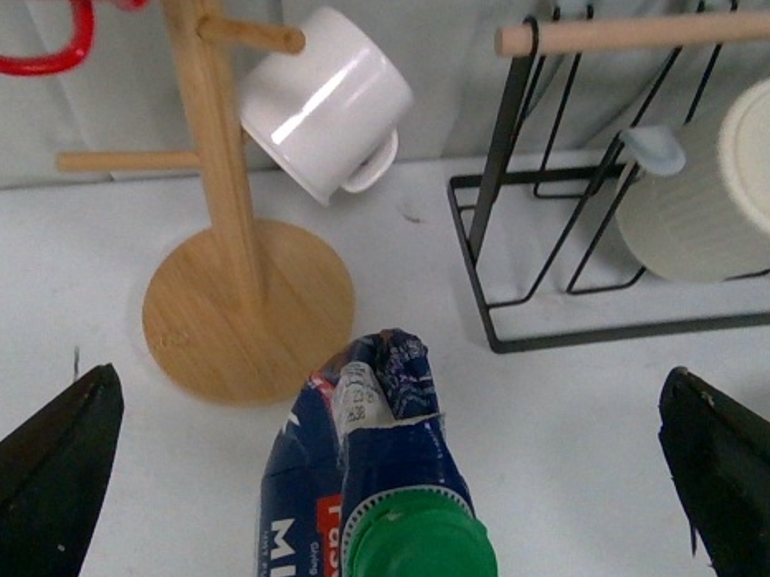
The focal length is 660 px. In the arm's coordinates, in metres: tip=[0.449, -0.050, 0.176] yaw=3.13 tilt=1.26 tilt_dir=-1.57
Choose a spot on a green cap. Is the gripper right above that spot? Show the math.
Green cap: pixel (418, 571)
Where the gripper would land: (358, 489)
Error right in the image ≈ 0.011 m
Error up in the image ≈ -0.016 m
Image right, in the arm's axes = (cos(yaw), sin(yaw)) = (cos(3.13), sin(3.13)) = (-1.000, 0.012)
Image up, in the arm's axes = (-sin(yaw), cos(yaw)) = (-0.012, -1.000)
Move = error right · image right + error up · image up = 0.011 · (-1.000, 0.012) + (-0.016) · (-0.012, -1.000) = (-0.011, 0.016) m
New position = tip + move = (0.449, -0.050) + (-0.011, 0.016) = (0.438, -0.034) m
Length of the move = √((-0.011)² + 0.016²) = 0.019 m
Lined up (within 0.02 m)? 0.019 < 0.02, so yes
